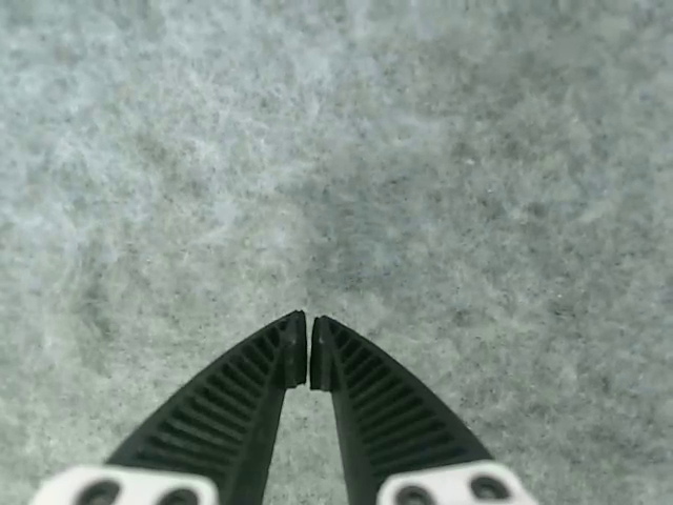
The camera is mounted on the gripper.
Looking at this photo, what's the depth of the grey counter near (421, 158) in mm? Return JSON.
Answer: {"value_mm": 130}
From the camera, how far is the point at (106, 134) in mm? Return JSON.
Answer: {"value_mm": 131}
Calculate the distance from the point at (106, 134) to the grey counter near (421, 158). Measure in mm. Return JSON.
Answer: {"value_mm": 86}
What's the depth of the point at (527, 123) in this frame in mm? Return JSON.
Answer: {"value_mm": 128}
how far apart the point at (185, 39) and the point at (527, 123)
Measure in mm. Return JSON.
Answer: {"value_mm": 93}
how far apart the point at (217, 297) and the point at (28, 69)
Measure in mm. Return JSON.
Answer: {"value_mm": 80}
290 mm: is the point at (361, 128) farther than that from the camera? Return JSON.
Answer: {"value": false}
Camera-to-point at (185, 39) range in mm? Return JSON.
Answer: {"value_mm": 127}
